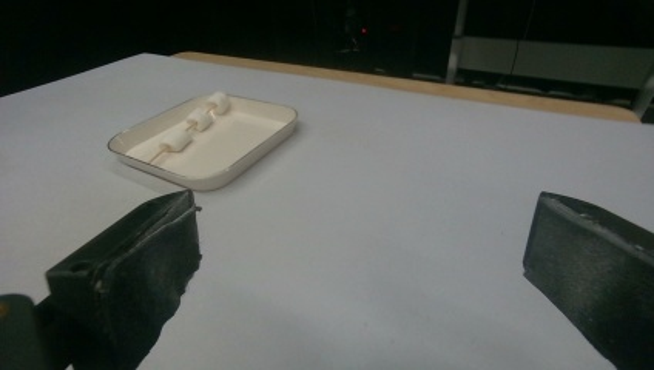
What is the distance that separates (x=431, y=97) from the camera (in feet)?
1.368

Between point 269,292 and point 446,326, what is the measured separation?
0.331 ft

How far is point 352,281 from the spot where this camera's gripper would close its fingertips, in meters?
0.104

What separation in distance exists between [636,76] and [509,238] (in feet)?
5.306

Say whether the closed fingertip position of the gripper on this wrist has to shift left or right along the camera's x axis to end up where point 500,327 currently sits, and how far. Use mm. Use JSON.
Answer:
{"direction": "right", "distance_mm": 82}

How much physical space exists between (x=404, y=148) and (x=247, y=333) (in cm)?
21.8

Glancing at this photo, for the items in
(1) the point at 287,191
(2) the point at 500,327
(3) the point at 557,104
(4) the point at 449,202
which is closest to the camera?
(2) the point at 500,327

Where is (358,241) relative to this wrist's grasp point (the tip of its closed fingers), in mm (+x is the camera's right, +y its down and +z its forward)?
(13, 32, 116)

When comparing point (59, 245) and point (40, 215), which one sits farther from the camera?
point (40, 215)

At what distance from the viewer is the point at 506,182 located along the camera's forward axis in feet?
0.890

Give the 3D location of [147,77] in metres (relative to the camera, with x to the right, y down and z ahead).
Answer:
(-0.289, -0.172, 0.538)

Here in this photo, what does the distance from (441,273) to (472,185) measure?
0.325ft

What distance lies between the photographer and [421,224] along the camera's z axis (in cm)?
23.9

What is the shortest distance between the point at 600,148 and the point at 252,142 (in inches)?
12.93

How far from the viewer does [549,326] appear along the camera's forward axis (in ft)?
0.568

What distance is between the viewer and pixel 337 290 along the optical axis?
0.649 feet

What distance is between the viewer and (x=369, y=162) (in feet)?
1.003

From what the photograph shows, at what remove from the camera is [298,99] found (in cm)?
43.3

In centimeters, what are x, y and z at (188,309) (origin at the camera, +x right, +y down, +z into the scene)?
(-8.0, 7.2, 19.3)

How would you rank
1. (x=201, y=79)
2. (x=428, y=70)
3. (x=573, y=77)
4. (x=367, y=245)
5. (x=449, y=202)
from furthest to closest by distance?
(x=428, y=70)
(x=573, y=77)
(x=201, y=79)
(x=449, y=202)
(x=367, y=245)

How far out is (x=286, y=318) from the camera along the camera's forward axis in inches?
7.29

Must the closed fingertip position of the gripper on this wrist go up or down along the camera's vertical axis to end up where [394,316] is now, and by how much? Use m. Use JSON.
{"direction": "down", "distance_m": 0.065}

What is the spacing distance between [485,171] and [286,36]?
4.668ft

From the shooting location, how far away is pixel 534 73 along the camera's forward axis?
1497 millimetres

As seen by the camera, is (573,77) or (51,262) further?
(573,77)

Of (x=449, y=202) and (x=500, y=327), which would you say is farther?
(x=449, y=202)

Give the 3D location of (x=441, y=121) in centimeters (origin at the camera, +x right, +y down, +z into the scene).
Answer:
(12.6, -6.9, 36.5)
